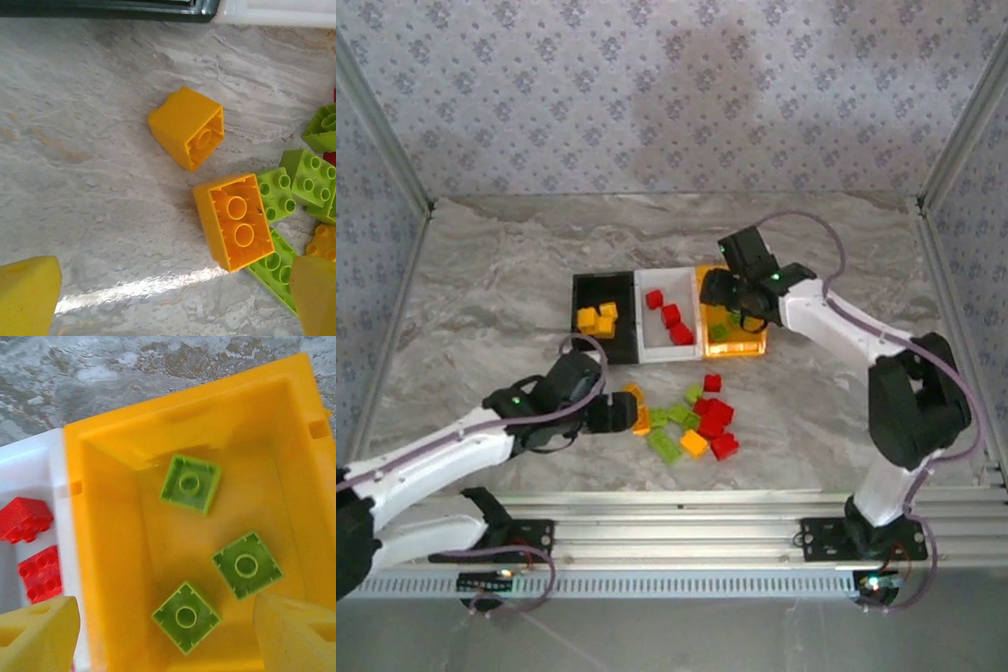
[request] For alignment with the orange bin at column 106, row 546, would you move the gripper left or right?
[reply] With respect to the fingers, the orange bin at column 106, row 546 is located on the left.
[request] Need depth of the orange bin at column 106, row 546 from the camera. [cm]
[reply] From where the picture was taken, the orange bin at column 106, row 546 is about 14.1 centimetres away.
